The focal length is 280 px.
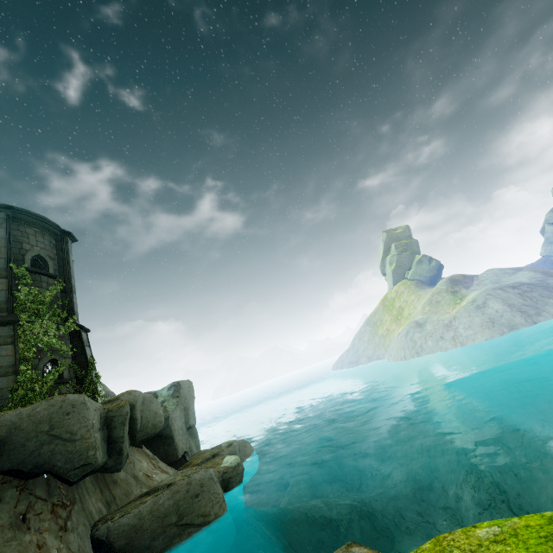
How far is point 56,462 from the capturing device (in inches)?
334

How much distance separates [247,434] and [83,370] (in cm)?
4625

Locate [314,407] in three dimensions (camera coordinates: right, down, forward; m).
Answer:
(6.95, 24.22, 51.16)

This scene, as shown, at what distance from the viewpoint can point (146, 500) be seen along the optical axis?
850 centimetres

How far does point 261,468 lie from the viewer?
38375 millimetres

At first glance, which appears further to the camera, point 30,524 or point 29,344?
point 29,344

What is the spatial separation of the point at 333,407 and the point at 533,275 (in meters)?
32.9

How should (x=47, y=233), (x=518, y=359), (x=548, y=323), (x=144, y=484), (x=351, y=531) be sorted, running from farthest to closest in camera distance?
(x=548, y=323) → (x=518, y=359) → (x=351, y=531) → (x=47, y=233) → (x=144, y=484)

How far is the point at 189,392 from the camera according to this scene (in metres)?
18.5

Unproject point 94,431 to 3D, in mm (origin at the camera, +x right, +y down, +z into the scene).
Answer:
(-6172, 5263, 9383)

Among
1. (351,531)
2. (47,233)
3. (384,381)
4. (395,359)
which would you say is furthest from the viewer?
(384,381)

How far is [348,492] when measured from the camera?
22438 millimetres

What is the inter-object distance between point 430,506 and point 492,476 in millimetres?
4590

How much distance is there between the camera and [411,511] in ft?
60.2

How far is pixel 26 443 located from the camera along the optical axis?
8.34 m

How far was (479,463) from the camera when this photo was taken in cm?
1767

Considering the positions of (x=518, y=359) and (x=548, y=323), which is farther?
(x=548, y=323)

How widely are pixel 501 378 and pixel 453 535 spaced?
27367 mm

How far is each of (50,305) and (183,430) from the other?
9825 millimetres

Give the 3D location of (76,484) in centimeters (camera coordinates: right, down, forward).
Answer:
(-658, 684, 910)

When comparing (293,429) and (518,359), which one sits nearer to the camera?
(518,359)

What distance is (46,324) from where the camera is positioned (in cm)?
1227

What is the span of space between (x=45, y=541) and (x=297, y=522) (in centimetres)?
1400
